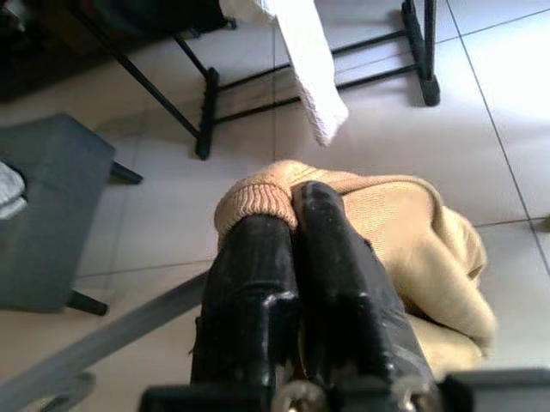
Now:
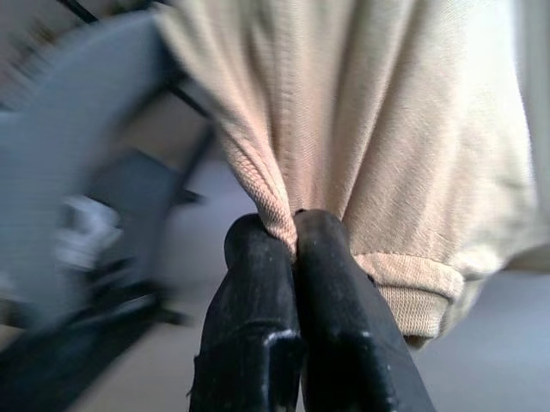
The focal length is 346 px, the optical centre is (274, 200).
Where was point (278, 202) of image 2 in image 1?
moved
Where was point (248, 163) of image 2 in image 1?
moved
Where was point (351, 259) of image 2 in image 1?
on the gripper
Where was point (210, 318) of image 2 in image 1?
on the gripper
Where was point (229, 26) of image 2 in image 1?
out of view
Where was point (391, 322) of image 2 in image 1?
on the gripper
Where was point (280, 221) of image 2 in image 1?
moved
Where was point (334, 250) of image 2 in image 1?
on the gripper
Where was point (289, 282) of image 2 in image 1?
on the gripper
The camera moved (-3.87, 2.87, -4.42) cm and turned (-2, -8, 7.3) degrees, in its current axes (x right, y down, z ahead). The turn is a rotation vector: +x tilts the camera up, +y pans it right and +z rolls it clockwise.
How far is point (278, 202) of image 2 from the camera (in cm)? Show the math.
In image 1: it moved, so can't triangulate
Estimated depth ≈ 7.9 cm
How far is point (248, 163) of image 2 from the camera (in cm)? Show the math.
In image 1: it moved, so can't triangulate
Estimated depth ≈ 8.2 cm
